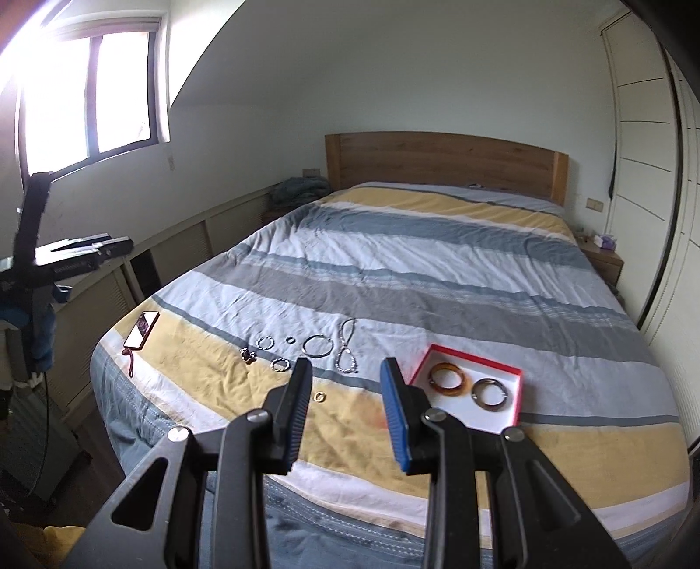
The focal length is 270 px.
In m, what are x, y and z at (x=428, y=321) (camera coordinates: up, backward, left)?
(-0.064, -0.637, -0.202)

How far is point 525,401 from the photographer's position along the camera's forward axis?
0.404m

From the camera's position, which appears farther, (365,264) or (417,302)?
(365,264)

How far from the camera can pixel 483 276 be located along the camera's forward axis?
2.645 feet

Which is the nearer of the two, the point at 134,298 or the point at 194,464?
the point at 194,464

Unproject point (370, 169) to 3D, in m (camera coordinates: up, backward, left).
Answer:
(0.951, -1.885, -0.183)

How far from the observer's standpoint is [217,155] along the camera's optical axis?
1.492m

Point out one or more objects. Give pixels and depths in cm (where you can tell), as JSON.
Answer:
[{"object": "red tray", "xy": [515, 395], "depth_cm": 42.1}, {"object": "beaded strand", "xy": [344, 352]}]

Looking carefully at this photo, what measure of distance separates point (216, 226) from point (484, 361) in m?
1.788

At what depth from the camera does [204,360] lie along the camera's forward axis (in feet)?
1.815

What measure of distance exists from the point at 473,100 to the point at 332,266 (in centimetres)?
162.4

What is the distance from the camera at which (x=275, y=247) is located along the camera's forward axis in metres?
1.101

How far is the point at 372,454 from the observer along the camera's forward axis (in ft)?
1.210

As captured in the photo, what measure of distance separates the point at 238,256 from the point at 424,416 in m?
1.075

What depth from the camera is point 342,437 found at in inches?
15.62

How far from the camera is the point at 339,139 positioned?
6.083 ft

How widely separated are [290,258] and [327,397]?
0.646 meters

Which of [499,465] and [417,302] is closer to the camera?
[499,465]
